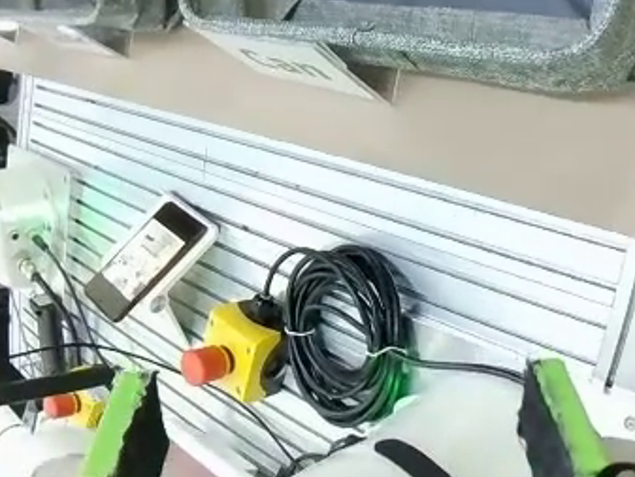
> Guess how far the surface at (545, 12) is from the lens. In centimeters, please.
roughly 34.0 centimeters
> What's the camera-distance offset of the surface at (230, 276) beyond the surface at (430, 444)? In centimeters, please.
roughly 31.9 centimeters
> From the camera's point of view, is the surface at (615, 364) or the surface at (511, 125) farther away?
the surface at (615, 364)
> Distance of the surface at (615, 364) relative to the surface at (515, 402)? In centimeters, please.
roughly 8.1 centimeters
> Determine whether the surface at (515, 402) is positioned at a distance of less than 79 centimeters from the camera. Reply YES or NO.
YES
